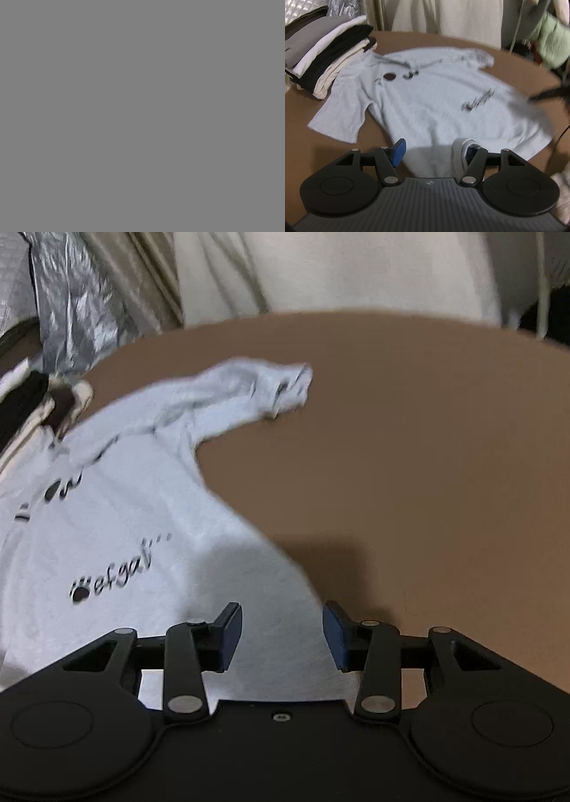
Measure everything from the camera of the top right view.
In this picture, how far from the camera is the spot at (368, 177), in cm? Maybe 6.1 cm.
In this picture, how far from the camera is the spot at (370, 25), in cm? Maybe 42.9 cm.
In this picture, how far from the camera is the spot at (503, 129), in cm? Maybe 31.1 cm.
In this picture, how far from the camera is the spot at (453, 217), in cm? Maybe 4.0 cm.
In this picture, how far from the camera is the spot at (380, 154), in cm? Maybe 9.3 cm.
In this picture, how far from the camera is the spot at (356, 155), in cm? Maybe 8.6 cm.
